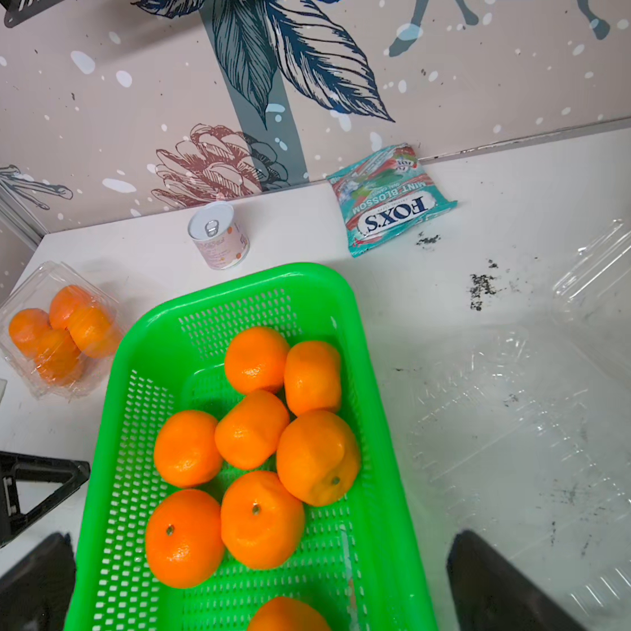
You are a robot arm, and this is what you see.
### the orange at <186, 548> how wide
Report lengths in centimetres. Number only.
6

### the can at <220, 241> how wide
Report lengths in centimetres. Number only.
6

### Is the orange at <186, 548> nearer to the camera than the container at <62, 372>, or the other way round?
orange

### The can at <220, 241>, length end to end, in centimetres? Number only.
9

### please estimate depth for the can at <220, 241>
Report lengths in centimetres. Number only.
54

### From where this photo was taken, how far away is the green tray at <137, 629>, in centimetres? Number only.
31

